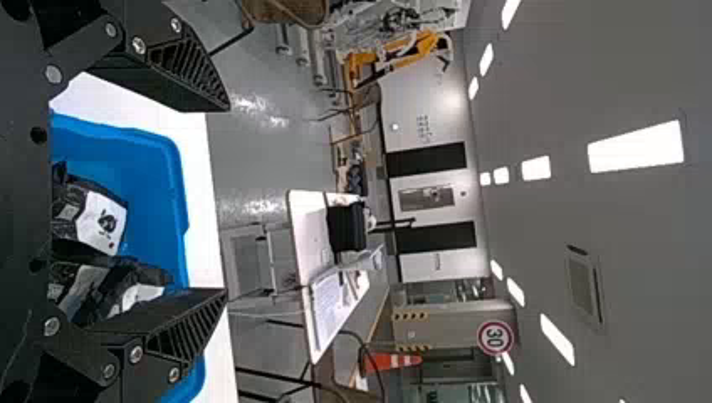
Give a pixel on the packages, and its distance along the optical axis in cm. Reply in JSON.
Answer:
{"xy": [101, 222], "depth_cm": 39.0}

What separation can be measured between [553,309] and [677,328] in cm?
255.9

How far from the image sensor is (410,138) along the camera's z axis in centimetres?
833.5

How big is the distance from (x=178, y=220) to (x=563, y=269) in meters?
4.848

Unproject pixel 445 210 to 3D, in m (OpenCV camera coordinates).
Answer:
(2.041, 0.255, 8.342)

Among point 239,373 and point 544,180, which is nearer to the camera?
point 239,373

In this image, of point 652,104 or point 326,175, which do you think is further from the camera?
point 326,175

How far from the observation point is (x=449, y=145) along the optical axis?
8264mm

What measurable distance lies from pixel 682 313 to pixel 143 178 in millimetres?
3230

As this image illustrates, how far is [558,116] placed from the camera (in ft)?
12.989

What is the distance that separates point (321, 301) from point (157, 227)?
95.2cm

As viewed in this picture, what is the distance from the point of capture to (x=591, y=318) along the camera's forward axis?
376.4cm

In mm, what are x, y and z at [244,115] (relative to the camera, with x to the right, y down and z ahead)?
(-826, -623, 2665)

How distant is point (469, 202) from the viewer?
8.302 m

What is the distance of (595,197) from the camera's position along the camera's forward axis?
3.384 meters

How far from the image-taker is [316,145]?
13.505 feet

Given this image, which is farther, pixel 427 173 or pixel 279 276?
pixel 427 173

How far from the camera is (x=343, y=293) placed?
1.674 metres
